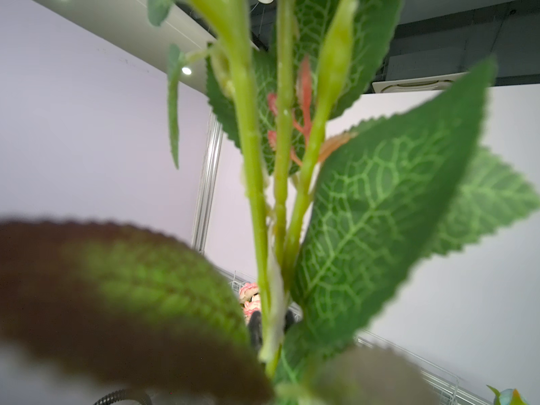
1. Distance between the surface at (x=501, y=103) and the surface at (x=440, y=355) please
approx. 20.0 inches
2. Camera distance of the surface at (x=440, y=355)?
approx. 19.0 inches
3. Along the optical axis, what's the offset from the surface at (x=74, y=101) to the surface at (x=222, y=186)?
approx. 13.8 inches
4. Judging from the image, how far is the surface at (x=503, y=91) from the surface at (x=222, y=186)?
approx. 31.1 inches
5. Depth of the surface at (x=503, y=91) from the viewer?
approx. 18.8 inches
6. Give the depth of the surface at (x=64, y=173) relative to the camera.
approx. 20.5 inches
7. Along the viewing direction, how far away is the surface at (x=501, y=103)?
approx. 18.8 inches
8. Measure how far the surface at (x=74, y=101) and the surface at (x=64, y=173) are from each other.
approx. 6.2 inches
